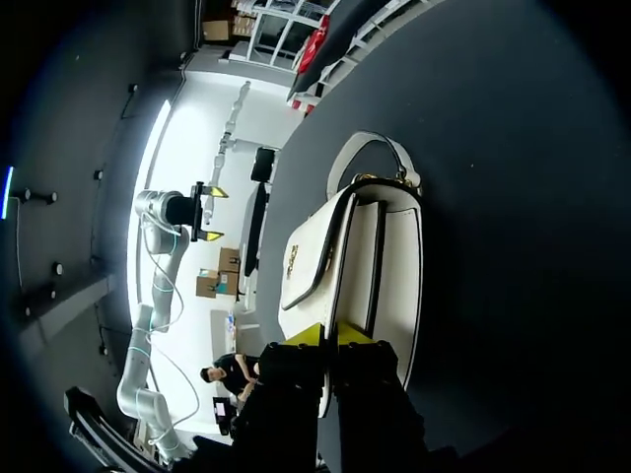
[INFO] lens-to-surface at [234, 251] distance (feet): 8.3
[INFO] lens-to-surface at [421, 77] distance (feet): 0.5
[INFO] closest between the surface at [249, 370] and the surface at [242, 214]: surface at [249, 370]
